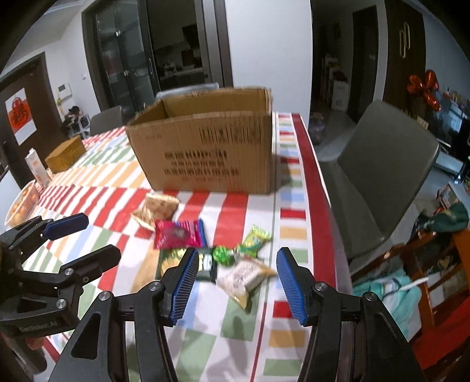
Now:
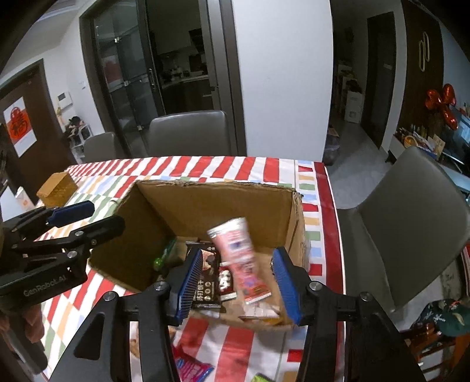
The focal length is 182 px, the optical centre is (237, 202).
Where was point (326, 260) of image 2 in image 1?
[301, 157]
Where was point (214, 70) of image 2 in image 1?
[208, 60]
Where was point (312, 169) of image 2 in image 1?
[289, 117]
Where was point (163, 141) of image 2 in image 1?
hidden
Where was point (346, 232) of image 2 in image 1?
[328, 177]
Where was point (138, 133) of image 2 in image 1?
hidden
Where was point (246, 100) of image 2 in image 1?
[236, 83]
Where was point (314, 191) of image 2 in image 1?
[290, 126]
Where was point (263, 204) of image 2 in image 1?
[247, 101]
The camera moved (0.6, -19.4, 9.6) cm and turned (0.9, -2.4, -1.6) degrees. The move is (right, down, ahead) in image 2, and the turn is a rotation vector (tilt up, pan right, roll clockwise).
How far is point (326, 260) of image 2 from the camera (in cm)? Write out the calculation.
Same point in image 1: (301, 157)
Lens distortion: too large to triangulate
Depth by eye ≈ 28.3 cm
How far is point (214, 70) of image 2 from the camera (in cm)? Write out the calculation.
Same point in image 1: (208, 60)
Lens distortion: too large to triangulate
Depth by eye ≈ 117.1 cm
